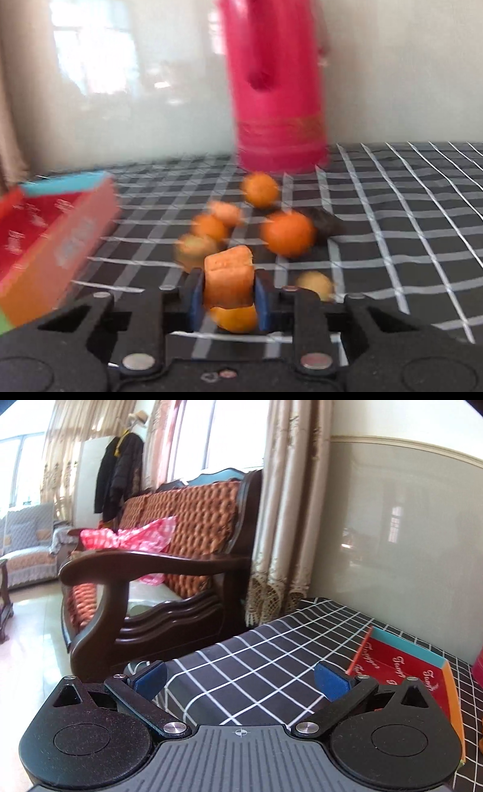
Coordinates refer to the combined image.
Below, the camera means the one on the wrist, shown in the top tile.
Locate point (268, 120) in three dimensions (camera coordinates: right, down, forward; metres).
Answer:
(0.038, -0.103, 0.403)

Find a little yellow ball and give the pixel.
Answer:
(314, 285)

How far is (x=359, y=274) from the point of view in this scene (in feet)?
0.726

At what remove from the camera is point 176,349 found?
0.177 m

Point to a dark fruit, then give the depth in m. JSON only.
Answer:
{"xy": [323, 222], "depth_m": 0.262}

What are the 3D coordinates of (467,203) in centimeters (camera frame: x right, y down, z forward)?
(27.0, 0.7, 28.6)

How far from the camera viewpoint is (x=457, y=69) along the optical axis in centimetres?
43.5

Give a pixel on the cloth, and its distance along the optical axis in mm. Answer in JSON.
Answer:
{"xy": [439, 237], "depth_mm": 244}

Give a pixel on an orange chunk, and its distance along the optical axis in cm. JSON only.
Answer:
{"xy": [229, 278], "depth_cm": 11.4}

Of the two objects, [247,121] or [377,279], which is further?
[247,121]

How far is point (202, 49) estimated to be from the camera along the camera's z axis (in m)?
0.509

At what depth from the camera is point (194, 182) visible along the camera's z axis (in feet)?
1.443

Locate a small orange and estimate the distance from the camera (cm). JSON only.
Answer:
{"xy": [235, 318], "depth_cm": 17.9}

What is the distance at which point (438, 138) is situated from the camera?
49.5cm

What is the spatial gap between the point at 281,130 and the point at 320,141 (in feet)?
0.226

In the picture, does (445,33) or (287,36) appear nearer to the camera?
(287,36)

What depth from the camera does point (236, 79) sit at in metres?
0.403

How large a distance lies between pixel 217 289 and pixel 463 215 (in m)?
0.297

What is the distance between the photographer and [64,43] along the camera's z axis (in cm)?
52.9

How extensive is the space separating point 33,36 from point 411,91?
844 mm

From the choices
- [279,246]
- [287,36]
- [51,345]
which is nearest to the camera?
[51,345]

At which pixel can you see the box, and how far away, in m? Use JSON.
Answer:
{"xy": [46, 253], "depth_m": 0.212}

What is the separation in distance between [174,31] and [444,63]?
51.8 cm
